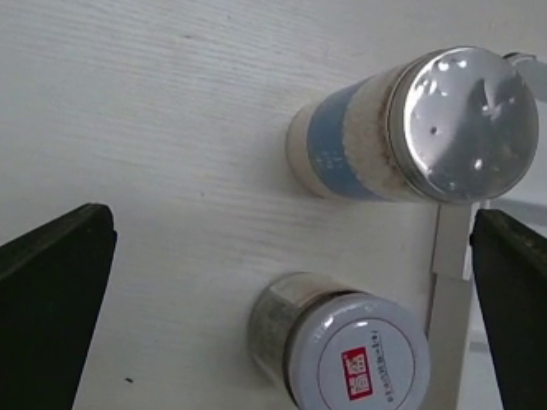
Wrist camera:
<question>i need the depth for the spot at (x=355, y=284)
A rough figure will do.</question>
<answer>37 cm.</answer>
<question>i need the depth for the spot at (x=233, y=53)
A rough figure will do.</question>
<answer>35 cm.</answer>
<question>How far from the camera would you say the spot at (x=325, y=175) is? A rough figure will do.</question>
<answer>31 cm.</answer>
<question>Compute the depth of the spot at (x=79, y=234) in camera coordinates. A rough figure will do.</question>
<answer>13 cm.</answer>
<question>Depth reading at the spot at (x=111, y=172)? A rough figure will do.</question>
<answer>34 cm.</answer>
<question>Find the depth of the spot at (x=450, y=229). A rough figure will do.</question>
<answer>36 cm.</answer>
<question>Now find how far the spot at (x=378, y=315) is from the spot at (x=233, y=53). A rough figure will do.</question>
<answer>17 cm.</answer>
